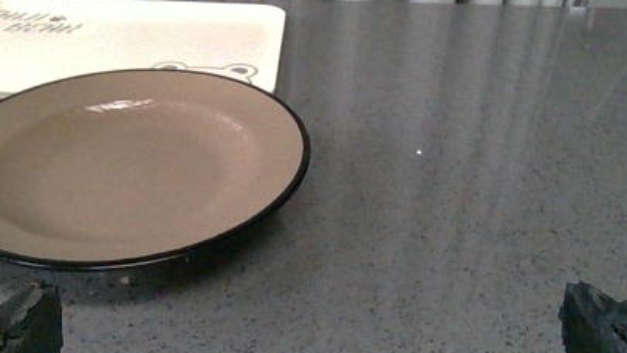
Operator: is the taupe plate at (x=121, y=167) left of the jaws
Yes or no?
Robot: Yes.
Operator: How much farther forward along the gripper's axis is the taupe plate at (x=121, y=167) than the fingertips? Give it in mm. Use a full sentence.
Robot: Along where the gripper points, the separation between its tips and the taupe plate at (x=121, y=167) is 270 mm.
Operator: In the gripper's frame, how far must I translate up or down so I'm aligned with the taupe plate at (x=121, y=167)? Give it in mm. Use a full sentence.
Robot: In the gripper's frame, the vertical correction needed to align with the taupe plate at (x=121, y=167) is 136 mm down.
